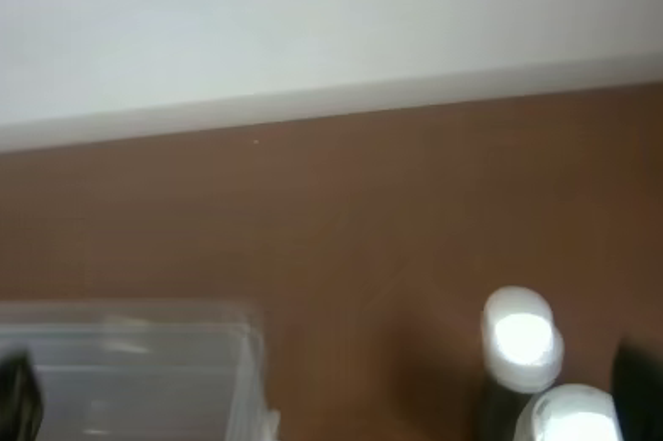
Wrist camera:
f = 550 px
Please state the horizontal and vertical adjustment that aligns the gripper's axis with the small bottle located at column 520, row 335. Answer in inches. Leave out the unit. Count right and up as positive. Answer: (3.7, -3.5)
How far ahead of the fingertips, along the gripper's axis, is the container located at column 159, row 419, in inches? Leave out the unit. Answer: 7.3
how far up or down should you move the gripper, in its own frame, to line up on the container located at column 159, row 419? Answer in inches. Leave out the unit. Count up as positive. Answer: -8.5
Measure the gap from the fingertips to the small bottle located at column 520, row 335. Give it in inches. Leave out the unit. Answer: 6.8
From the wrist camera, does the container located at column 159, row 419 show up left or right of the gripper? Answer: left
